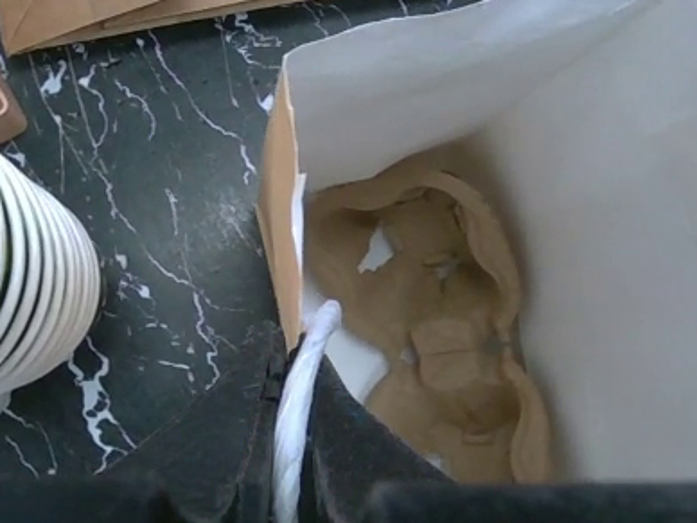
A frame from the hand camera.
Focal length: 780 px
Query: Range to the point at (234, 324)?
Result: Estimated at 44.4 cm.
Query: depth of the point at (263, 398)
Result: It's 10.4 cm away.
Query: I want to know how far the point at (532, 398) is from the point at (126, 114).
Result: It comes to 27.2 cm.
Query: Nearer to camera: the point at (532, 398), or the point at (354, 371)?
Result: That would be the point at (532, 398).
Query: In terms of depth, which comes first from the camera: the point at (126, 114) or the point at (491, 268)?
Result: The point at (491, 268), I think.
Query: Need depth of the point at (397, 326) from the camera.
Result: Somewhere near 43.7 cm.
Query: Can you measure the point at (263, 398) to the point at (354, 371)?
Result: Best guess: 34.1 cm.
